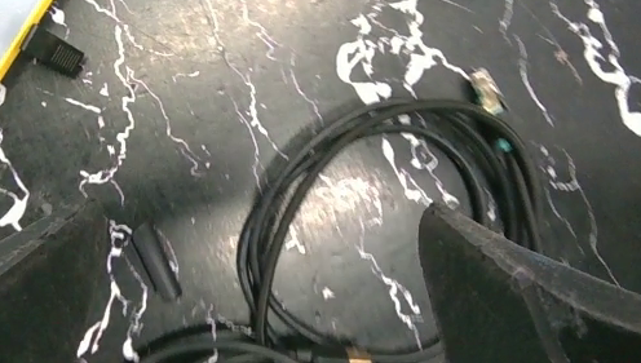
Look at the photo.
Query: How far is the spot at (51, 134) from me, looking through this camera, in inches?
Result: 10.3in.
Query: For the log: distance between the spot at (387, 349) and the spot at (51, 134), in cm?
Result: 21.1cm.
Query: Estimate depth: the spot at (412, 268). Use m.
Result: 0.318m.
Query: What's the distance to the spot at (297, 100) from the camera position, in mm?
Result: 290mm.
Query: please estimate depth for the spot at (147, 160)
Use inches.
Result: 10.8in.
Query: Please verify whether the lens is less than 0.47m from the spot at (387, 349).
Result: Yep.
